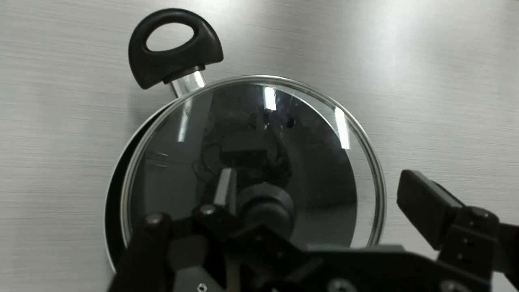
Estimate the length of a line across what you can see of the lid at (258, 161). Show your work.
True size ~ 22.9 cm
Edges: (133, 157), (379, 165)
Apparent size = sqrt((379 - 133)**2 + (165 - 157)**2) = 246 px
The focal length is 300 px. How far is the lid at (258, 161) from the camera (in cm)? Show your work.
Distance from the camera = focal length * true size / apparent size = 300 * 22.9 / 246 = 27.9 cm
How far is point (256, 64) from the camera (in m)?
0.390
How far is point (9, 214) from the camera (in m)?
0.332
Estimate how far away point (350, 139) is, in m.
0.287
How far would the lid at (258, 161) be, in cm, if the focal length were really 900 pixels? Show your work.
Distance from the camera = focal length * true size / apparent size = 900 * 22.9 / 246 = 83.8 cm
